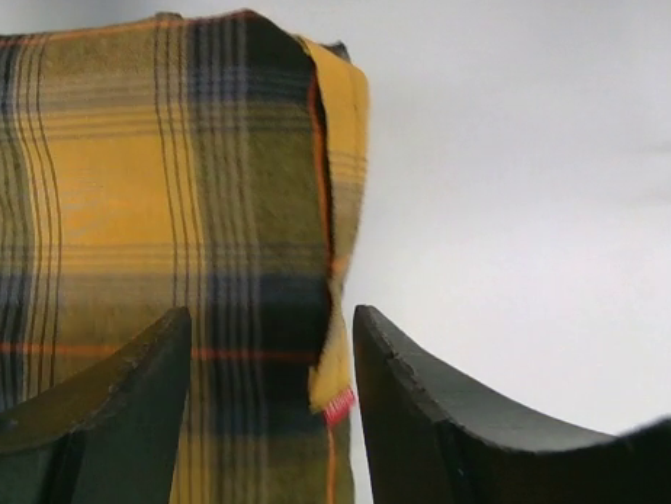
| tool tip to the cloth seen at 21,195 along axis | 4.0 cm |
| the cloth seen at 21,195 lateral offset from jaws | Left: 7.2 cm |
